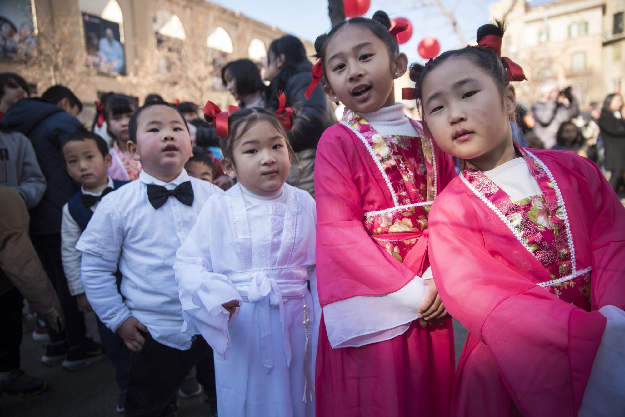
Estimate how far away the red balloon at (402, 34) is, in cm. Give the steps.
Endpoints: (398, 17), (405, 43)
Real size ≈ 13.8 cm
Apparent size = √((405 − 398)² + (43 − 17)²) = 27 px
Focal length ≈ 400 px
Distance = focal length × real size ÷ apparent size = 400 × 13.8 ÷ 27 = 204.4 cm
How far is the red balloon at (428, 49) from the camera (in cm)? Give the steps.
Endpoints: (417, 47), (440, 47)
Real size ≈ 12.0 cm
Apparent size = 440 − 417 = 23 px
Distance = focal length × real size ÷ apparent size = 400 × 12.0 ÷ 23 = 208.7 cm
